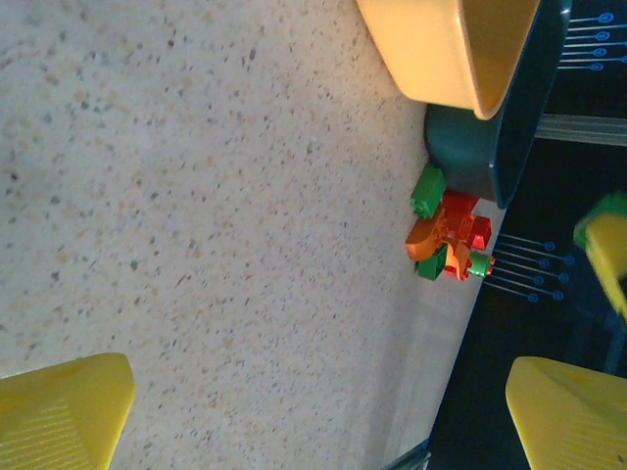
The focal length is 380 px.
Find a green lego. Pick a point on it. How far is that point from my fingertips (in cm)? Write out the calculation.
Where the fingertips would meet: at (318, 374), depth ≈ 9.3 cm
Green lego: at (429, 188), depth ≈ 35.4 cm
Ahead = object depth - fingertip depth = 35.4 - 9.3 = 26.1 cm
Right of the fingertips ≈ 10.7 cm
Down from the fingertips ≈ -7.7 cm
Straight-line distance = sqrt(ahead^2 + right^2 + down^2) = sqrt(26.1^2 + 10.7^2 + (-7.7)^2) = 29.2 cm
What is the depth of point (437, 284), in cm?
50.0
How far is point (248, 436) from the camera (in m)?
0.24
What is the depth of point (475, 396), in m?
0.75
